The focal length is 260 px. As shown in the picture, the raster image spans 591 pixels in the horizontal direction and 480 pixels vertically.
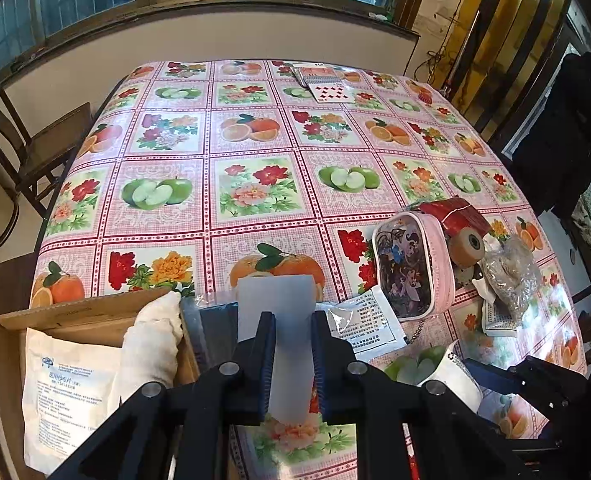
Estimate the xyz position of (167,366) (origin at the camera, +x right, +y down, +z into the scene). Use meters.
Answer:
(-0.092, 0.090, 0.152)

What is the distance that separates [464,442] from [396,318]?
18.5 cm

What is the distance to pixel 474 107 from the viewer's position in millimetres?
1084

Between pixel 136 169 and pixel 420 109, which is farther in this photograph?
pixel 420 109

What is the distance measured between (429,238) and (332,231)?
10.9 cm

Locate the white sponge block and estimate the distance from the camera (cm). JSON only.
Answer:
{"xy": [277, 308], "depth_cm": 11.3}

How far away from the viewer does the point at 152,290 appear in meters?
0.172

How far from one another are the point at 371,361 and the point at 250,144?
11.98 inches

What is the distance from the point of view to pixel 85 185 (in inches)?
9.43

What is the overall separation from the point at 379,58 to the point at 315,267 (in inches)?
56.03

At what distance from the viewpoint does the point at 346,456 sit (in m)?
0.158

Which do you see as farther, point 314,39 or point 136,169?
point 314,39

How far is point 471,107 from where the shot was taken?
3.572 feet

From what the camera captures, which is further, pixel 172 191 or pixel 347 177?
pixel 347 177

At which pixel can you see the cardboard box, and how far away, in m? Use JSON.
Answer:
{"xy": [75, 313], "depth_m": 0.150}

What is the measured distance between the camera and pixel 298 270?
249mm

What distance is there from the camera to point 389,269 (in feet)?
0.777

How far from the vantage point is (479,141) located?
1.589 ft

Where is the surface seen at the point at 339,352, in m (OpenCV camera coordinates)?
(0.016, 0.040, 0.086)
